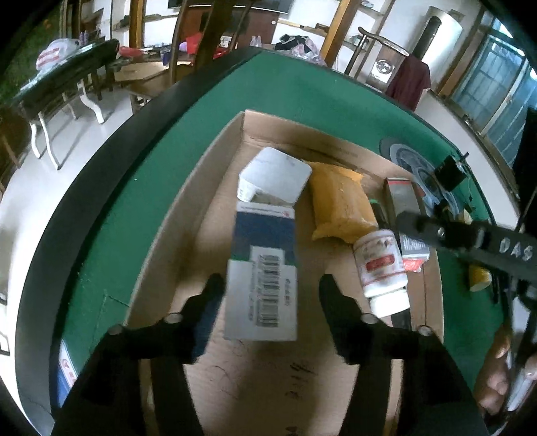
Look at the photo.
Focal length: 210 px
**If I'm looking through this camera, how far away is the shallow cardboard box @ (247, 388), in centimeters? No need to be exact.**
roughly 9 cm

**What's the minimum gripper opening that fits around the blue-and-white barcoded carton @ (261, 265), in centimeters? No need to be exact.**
roughly 4 cm

